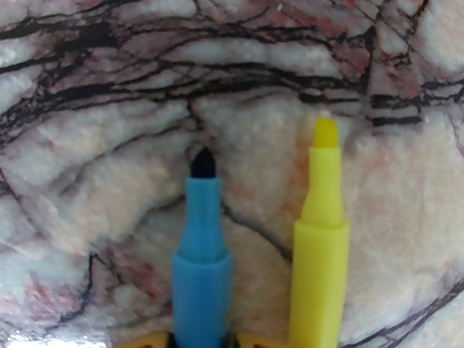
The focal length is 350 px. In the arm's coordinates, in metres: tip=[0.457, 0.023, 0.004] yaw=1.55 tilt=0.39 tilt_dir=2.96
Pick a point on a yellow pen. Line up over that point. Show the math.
Yellow pen: pixel (323, 228)
Where the gripper would land: (212, 319)
Gap right in the image: about 0.026 m
Gap up in the image: about 0.030 m
Image right, in the arm's axes = (cos(yaw), sin(yaw)) = (cos(1.55), sin(1.55)) = (0.021, 1.000)
Image up, in the arm's axes = (-sin(yaw), cos(yaw)) = (-1.000, 0.021)
Move = gap right * image right + gap up * image up = 0.026 * (0.021, 1.000) + 0.030 * (-1.000, 0.021) = (-0.029, 0.027) m
New position = tip + move = (0.457, 0.023) + (-0.029, 0.027) = (0.428, 0.050) m
Length of the move = sqrt((-0.029)^2 + 0.027^2) = 0.040 m
Already lined up (within 0.02 m)? 0.040 >= 0.02, so no
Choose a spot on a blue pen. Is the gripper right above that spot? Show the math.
Blue pen: pixel (202, 259)
Where the gripper would land: (212, 319)
Gap right in the image: about -0.002 m
Gap up in the image: about 0.024 m
Image right, in the arm's axes = (cos(yaw), sin(yaw)) = (cos(1.55), sin(1.55)) = (0.021, 1.000)
Image up, in the arm's axes = (-sin(yaw), cos(yaw)) = (-1.000, 0.021)
Move = gap right * image right + gap up * image up = -0.002 * (0.021, 1.000) + 0.024 * (-1.000, 0.021) = (-0.024, -0.001) m
New position = tip + move = (0.457, 0.023) + (-0.024, -0.001) = (0.433, 0.022) m
Length of the move = sqrt((-0.024)^2 + (-0.001)^2) = 0.024 m
Lined up (within 0.02 m)? 0.024 >= 0.02, so no
